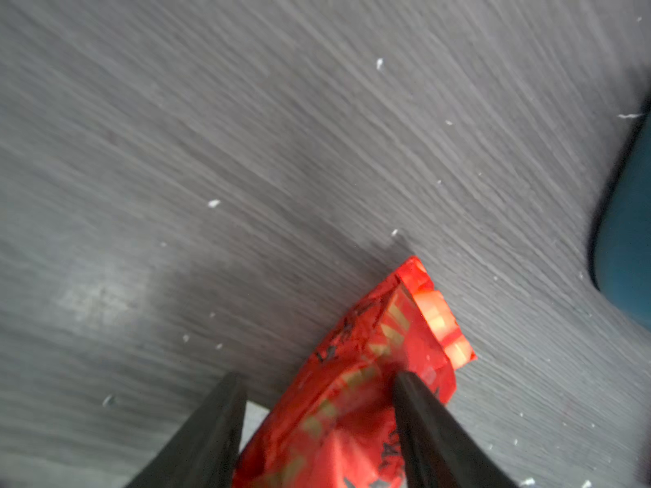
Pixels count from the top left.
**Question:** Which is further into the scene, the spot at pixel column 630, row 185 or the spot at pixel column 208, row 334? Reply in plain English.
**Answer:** Of the spot at pixel column 630, row 185 and the spot at pixel column 208, row 334, the one farther from the camera is the spot at pixel column 630, row 185.

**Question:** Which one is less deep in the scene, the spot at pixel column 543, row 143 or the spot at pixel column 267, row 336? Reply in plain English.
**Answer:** Of the spot at pixel column 543, row 143 and the spot at pixel column 267, row 336, the lower depth value goes to the spot at pixel column 267, row 336.

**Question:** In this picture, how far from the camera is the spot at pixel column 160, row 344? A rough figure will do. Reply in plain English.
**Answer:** Along the camera's viewing axis, the spot at pixel column 160, row 344 is 83 millimetres out.

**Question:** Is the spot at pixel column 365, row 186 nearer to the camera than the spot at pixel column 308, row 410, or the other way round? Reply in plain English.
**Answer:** Between the spot at pixel column 308, row 410 and the spot at pixel column 365, row 186, the lens is nearest to the spot at pixel column 308, row 410.

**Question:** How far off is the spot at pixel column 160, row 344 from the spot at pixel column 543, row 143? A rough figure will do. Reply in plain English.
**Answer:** In the real scene, the spot at pixel column 543, row 143 and the spot at pixel column 160, row 344 are separated by 177 millimetres, point to point.

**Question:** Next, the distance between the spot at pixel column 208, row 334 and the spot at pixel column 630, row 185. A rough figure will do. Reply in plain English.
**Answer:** The straight-line distance between the spot at pixel column 208, row 334 and the spot at pixel column 630, row 185 is 213 millimetres.

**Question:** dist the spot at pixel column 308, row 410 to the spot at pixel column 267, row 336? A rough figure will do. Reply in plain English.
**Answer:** The distance of the spot at pixel column 308, row 410 from the spot at pixel column 267, row 336 is about 28 millimetres.

